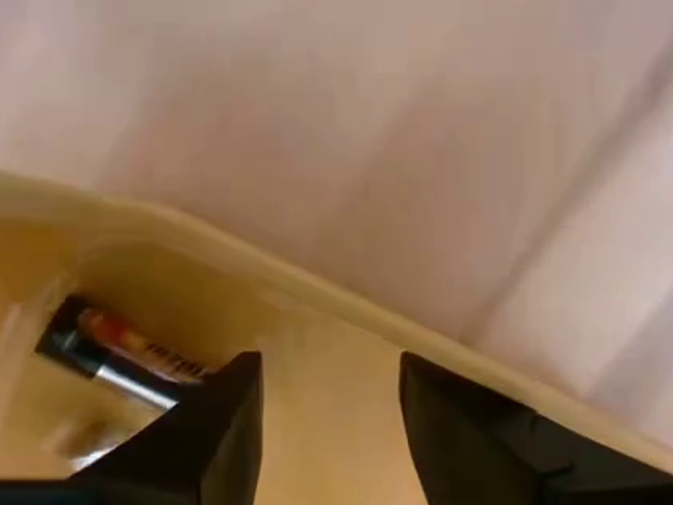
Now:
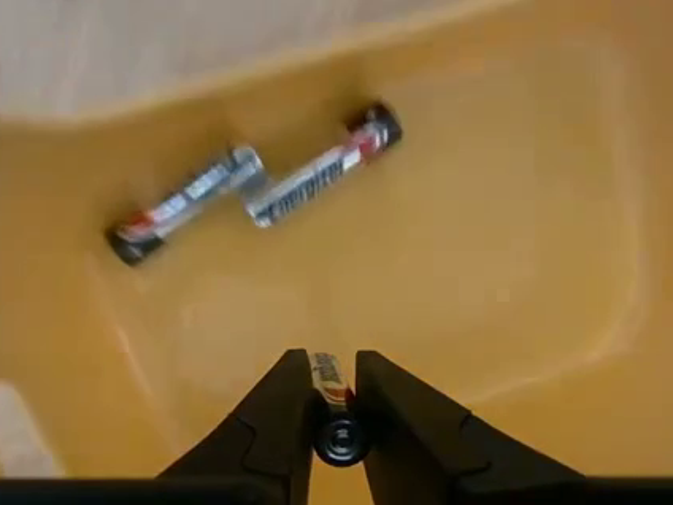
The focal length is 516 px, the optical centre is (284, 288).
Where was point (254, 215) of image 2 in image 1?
moved
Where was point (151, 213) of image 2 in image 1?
moved
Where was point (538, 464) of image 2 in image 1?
on the gripper
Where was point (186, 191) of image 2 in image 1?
moved
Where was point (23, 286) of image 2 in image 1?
out of view
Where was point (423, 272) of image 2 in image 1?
hidden
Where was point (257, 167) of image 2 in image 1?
moved
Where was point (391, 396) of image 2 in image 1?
on the gripper
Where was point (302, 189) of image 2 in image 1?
moved
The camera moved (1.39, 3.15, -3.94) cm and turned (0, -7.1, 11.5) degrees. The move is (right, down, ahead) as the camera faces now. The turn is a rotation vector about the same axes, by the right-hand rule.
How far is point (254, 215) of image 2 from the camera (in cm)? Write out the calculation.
In image 1: it moved, so can't triangulate
Depth ~ 15.6 cm
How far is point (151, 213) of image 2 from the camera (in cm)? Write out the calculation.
In image 1: it moved, so can't triangulate
Depth ~ 15.5 cm
